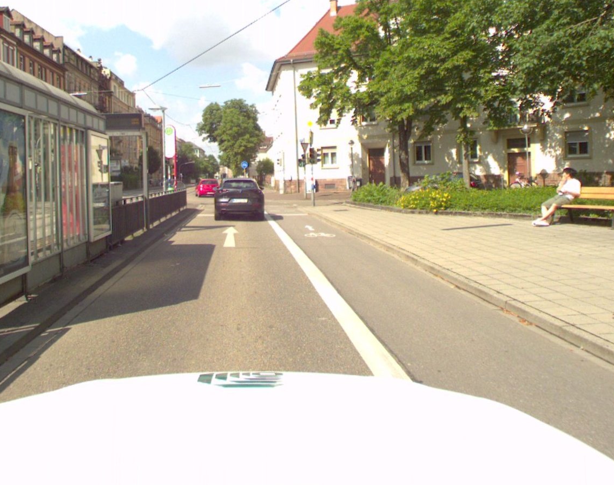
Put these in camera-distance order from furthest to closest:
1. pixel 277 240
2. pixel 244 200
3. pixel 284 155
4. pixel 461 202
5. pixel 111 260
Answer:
pixel 284 155 → pixel 244 200 → pixel 461 202 → pixel 277 240 → pixel 111 260

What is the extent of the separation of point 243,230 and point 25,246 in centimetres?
945

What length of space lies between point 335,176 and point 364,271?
32.0 meters

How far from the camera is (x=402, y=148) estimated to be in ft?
113

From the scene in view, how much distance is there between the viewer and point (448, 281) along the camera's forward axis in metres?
8.02

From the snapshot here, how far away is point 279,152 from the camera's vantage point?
1804 inches

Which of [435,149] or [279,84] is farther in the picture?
[279,84]

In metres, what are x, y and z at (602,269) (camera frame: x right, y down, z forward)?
(3.96, 0.31, 7.97)

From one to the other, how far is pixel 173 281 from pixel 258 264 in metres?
1.88

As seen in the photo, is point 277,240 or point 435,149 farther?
point 435,149

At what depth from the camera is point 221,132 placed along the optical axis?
6890cm

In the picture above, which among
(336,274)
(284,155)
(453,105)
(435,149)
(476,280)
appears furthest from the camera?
(284,155)

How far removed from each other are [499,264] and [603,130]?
2766 cm

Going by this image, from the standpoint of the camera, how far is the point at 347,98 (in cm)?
3142

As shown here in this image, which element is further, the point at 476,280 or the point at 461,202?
the point at 461,202

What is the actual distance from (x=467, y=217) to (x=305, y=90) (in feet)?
66.9

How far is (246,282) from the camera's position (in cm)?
756

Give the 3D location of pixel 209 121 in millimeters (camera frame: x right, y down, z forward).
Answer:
(-14649, -17571, 75127)

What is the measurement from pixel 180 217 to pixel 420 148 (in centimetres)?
2384

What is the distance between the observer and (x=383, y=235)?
13038 mm

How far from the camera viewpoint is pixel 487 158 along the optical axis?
35.7 metres

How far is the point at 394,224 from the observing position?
15.1 metres

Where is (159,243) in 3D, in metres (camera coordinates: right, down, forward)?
(-3.47, 0.04, 11.90)
